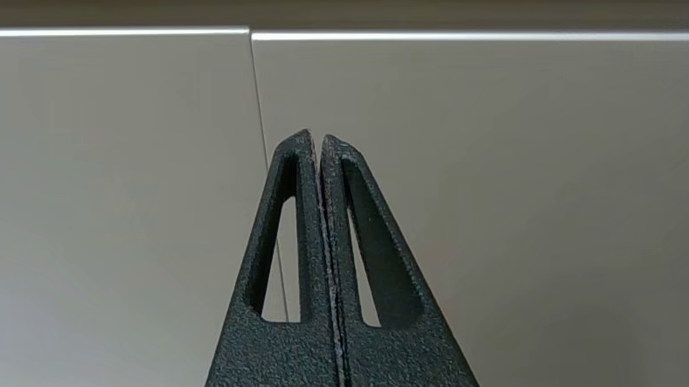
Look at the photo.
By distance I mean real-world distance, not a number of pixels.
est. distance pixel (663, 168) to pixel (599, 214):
4.5 centimetres.
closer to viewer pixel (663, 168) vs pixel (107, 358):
Pixel (663, 168).
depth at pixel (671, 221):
36.3 centimetres.
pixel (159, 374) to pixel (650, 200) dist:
45.5 centimetres.
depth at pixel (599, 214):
36.0 centimetres.
